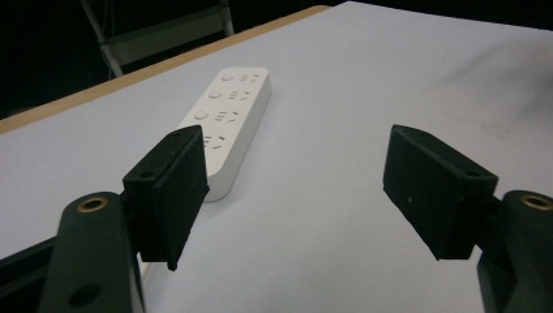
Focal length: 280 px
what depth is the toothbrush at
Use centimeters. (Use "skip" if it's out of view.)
skip
